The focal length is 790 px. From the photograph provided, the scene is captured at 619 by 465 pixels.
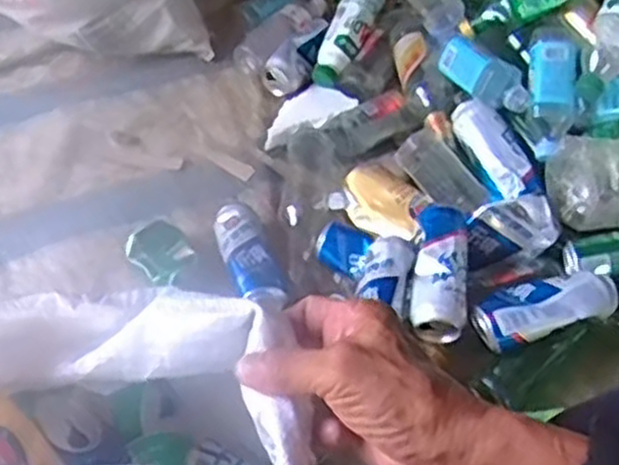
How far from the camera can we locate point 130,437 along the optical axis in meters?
0.538

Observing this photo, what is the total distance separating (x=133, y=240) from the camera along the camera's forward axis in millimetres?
1056

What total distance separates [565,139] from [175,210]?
55.0 cm

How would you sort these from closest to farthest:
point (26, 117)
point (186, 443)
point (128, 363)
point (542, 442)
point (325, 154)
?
1. point (542, 442)
2. point (128, 363)
3. point (186, 443)
4. point (325, 154)
5. point (26, 117)

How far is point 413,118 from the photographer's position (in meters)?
1.175

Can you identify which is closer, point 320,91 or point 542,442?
point 542,442

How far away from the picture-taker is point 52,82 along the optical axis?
1.372 metres

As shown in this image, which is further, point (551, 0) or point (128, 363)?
point (551, 0)

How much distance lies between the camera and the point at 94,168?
1220 mm

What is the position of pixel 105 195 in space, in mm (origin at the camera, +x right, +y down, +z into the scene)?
(-310, -56, 1189)

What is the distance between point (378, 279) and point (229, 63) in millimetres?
591

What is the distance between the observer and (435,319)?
92.1cm

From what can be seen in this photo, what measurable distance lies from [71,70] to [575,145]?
0.866 metres

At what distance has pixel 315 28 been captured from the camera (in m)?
1.356

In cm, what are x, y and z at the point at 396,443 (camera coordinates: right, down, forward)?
(4.1, 10.0, 37.6)

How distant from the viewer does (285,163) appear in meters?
1.198

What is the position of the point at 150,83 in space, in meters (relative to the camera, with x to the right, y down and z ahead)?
(-0.278, -0.260, 1.368)

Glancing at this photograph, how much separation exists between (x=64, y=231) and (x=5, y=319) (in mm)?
691

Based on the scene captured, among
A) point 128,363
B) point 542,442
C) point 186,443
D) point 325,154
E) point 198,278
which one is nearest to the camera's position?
point 542,442

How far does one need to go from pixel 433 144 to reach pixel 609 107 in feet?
0.775

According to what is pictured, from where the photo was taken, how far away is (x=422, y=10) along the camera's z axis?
118.6 cm

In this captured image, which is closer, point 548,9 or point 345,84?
point 548,9

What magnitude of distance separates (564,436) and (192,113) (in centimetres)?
102.5
